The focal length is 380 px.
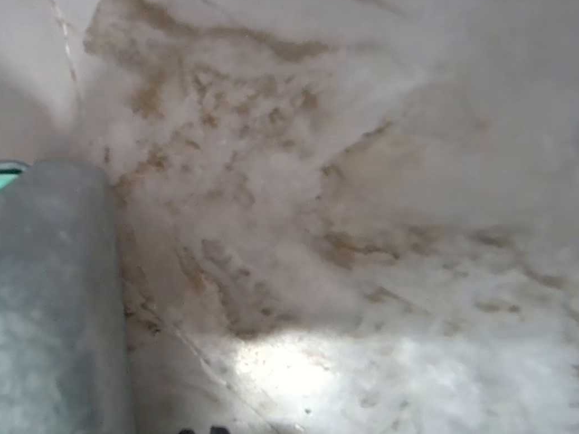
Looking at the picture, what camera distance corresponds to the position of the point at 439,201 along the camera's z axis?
9.9 centimetres

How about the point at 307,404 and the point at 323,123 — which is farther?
the point at 307,404

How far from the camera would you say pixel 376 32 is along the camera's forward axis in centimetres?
9.0

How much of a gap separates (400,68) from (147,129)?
6.2 cm

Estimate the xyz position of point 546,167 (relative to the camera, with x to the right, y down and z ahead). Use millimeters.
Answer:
(53, -9, 96)

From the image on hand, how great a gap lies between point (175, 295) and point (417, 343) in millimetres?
68

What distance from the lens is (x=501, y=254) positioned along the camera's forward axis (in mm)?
102

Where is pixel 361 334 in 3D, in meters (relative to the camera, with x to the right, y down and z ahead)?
(0.018, 0.030, 0.109)

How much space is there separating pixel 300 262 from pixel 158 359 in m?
0.057

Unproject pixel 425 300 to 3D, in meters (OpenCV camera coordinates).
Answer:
(0.033, 0.020, 0.106)

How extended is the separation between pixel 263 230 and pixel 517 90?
6.1 cm

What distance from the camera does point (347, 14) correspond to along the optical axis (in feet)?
0.292

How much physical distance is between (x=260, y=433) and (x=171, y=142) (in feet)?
0.296

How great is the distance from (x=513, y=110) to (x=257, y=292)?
0.229ft

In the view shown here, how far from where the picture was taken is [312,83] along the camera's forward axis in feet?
0.304

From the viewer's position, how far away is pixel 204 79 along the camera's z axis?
0.093 metres

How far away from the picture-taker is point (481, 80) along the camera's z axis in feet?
0.302

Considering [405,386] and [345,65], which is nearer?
[345,65]

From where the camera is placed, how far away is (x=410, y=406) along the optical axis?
0.375ft

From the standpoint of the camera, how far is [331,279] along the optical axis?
0.105 meters
